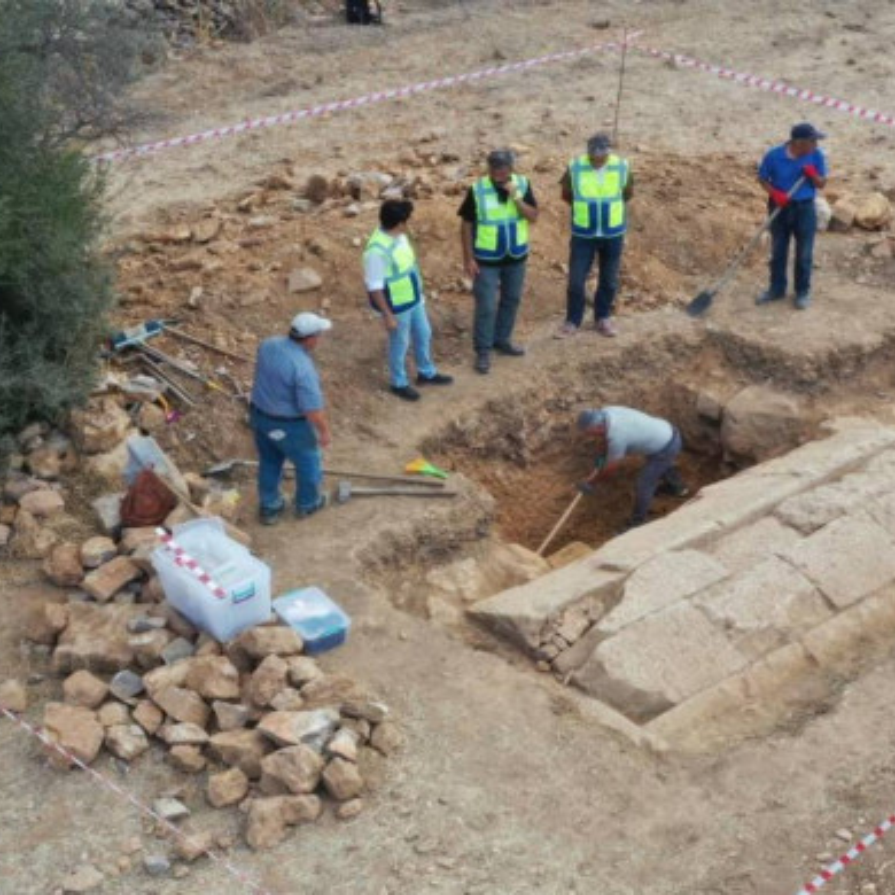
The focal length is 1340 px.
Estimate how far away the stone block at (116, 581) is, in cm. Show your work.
Opposite edges: (87, 595), (133, 559)
Physical size ~ 30.3 cm
Size in pixels = sqrt((133 - 87)**2 + (595 - 559)**2) = 58 px
Depth = focal length * physical size / size in pixels = 1340 * 30.3 / 58 = 700.0 cm
